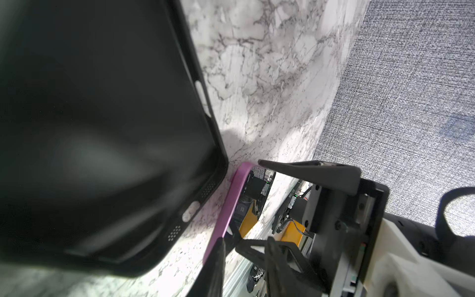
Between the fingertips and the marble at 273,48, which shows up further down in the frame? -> the fingertips
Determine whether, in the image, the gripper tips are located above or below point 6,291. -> above
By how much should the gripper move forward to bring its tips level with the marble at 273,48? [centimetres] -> 8.2 centimetres
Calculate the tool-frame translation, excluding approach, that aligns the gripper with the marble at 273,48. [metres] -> 0.024 metres right, then 0.097 metres up
